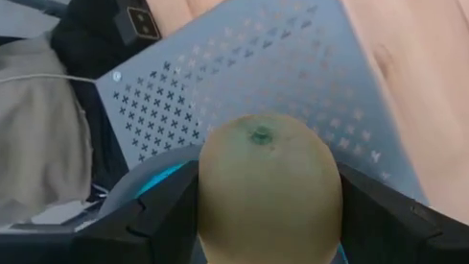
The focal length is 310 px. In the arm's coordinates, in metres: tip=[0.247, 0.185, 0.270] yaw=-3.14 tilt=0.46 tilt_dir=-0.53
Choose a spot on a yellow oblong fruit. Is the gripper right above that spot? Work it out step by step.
Yellow oblong fruit: at (270, 193)
Spot straight below the gripper: (272, 172)
Error right in the picture ≈ 0.008 m
Error up in the picture ≈ 0.004 m
Picture right, in the arm's axes = (cos(yaw), sin(yaw)) = (cos(-3.14), sin(-3.14)) = (-1.000, -0.002)
Picture up, in the arm's axes = (-sin(yaw), cos(yaw)) = (0.002, -1.000)
Move = error right × picture right + error up × picture up = 0.008 × (-1.000, -0.002) + 0.004 × (0.002, -1.000) = (-0.008, -0.004) m
Target = tip + move = (0.247, 0.185) + (-0.008, -0.004) = (0.239, 0.181) m
Length of the move = √((-0.008)² + (-0.004)²) = 0.009 m
Lined up (within 0.02 m)? 0.009 < 0.02, so yes
